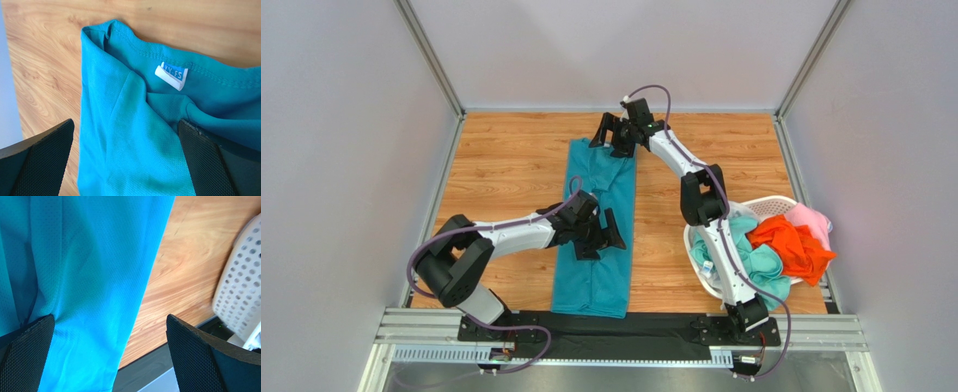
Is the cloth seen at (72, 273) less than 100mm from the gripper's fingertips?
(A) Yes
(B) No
A
